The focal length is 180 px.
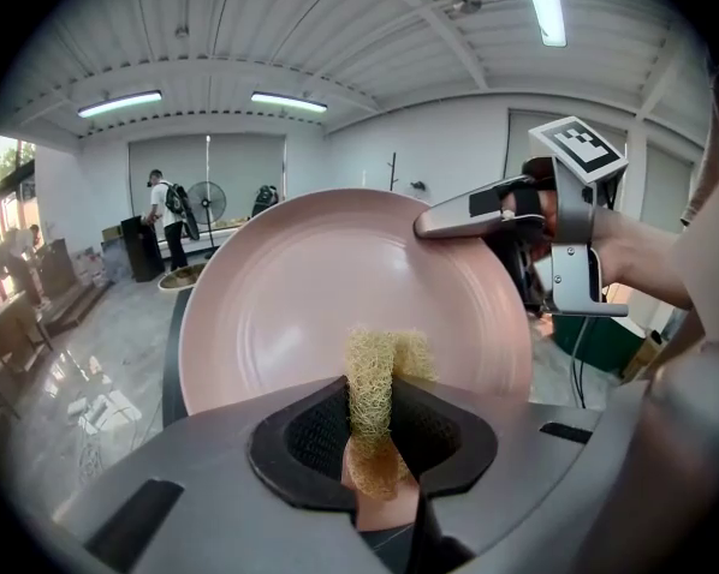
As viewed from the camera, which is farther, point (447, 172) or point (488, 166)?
point (447, 172)

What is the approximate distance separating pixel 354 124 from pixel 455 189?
2732 mm

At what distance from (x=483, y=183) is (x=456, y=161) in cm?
52.9

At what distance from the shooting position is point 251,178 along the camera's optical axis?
3.467 meters

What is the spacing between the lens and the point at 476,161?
1.953 metres

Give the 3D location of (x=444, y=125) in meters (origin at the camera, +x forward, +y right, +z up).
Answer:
(2.063, 1.264, 2.470)

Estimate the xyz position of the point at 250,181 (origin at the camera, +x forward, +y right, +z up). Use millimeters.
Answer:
(3484, -2487, 2390)

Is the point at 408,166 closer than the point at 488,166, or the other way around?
the point at 488,166

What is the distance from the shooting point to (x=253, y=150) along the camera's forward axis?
3209 mm

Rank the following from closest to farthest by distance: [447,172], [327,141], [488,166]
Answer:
1. [488,166]
2. [447,172]
3. [327,141]

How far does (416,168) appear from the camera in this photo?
261.2 cm

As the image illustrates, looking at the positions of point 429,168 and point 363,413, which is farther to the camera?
point 429,168

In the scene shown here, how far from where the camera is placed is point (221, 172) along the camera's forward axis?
3033mm

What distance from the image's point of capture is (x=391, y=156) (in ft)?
9.373

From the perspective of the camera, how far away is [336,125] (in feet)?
11.103

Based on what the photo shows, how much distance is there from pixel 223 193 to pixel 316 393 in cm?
448.9

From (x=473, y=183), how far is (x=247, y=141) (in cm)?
454.3

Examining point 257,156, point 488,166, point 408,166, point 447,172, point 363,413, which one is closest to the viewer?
point 363,413

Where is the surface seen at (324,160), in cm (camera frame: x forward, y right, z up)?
(410.6, -93.0, 326.2)

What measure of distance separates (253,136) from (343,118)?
80.52 inches

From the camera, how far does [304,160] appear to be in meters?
3.894

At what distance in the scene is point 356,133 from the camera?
3.207 metres
